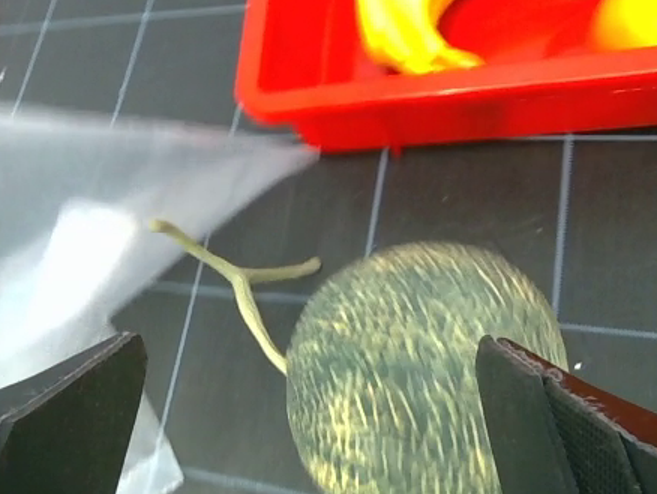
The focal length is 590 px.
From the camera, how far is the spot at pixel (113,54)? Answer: 46.8 cm
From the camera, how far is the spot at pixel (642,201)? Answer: 31.0 cm
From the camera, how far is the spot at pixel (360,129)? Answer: 33.4 cm
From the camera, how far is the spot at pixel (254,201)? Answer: 38.2 cm
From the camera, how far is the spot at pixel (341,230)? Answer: 35.6 cm
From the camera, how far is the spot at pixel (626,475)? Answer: 7.9 cm
